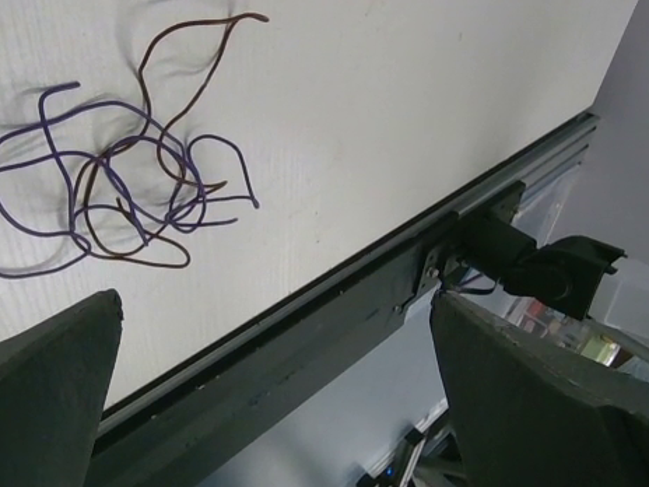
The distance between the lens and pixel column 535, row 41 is 50.9 cm.
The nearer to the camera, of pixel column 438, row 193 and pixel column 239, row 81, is pixel column 239, row 81.
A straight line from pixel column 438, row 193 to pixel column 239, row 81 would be 29.8 cm long.
